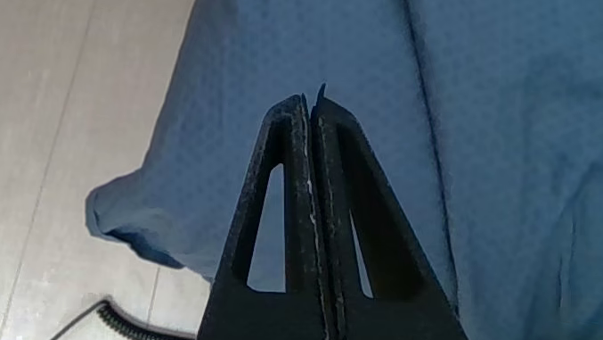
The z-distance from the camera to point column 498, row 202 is 12.8 in.
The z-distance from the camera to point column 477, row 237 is 12.9 in.
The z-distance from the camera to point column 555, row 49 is 12.7 in.
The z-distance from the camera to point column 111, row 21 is 39.0 in.
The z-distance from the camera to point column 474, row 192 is 12.7 in.
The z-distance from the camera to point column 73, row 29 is 38.8 in.
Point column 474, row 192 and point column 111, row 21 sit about 33.1 in from each other.
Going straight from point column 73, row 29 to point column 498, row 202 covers 34.5 in.
